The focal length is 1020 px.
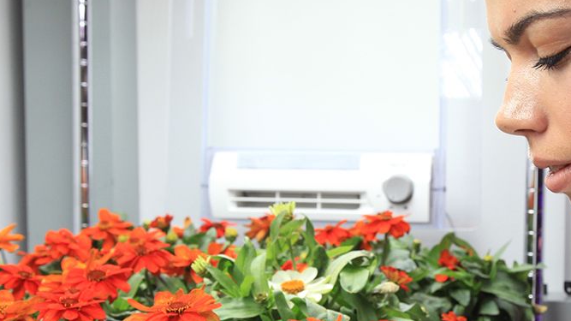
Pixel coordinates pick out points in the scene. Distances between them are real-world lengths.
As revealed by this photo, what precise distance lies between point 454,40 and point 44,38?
841mm

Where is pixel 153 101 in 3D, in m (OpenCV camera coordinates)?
(-0.28, -0.13, 2.20)

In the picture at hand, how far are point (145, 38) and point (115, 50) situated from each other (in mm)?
105

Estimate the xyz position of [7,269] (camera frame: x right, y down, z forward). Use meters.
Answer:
(-0.28, 0.11, 1.06)

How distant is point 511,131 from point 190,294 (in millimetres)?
262

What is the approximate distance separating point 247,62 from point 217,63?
0.20ft

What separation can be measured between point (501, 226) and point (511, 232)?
2 centimetres

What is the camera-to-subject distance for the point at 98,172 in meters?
2.09

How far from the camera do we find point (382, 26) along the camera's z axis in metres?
2.04

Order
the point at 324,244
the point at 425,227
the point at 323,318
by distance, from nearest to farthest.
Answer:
the point at 323,318
the point at 324,244
the point at 425,227

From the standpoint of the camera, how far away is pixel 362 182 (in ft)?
6.23

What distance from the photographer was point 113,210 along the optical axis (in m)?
2.13

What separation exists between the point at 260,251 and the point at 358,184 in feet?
2.53

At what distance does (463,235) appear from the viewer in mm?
1928

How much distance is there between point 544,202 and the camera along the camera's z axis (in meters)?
1.78

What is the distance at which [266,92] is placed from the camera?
2.08 meters

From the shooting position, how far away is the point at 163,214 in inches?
85.2

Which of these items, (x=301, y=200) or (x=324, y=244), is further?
(x=301, y=200)

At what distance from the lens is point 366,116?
2066 millimetres

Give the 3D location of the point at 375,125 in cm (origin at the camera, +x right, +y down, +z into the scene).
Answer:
(18, -7, 206)

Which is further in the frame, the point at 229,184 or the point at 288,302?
the point at 229,184

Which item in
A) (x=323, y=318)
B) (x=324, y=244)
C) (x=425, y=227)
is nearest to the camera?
(x=323, y=318)

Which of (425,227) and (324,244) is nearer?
(324,244)
